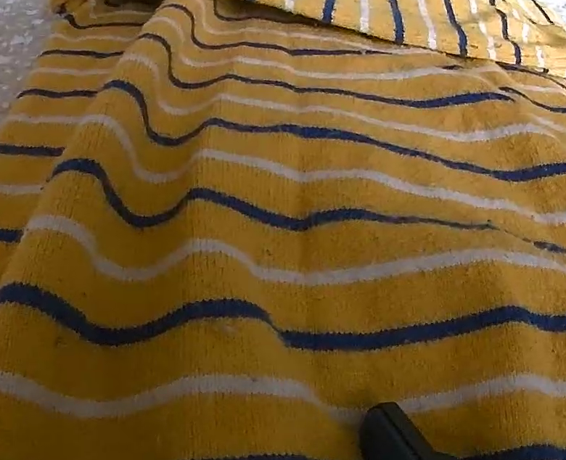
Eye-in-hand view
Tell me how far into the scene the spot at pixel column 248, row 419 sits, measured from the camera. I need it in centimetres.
The image puts the spot at pixel column 248, row 419 at a depth of 8.3 centimeters.
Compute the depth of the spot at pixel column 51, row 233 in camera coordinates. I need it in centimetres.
Along the camera's viewing axis, the spot at pixel column 51, row 233 is 9.6 centimeters out.
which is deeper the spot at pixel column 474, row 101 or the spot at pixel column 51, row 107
Given the spot at pixel column 474, row 101 and the spot at pixel column 51, row 107, the farther one from the lens is the spot at pixel column 474, row 101.
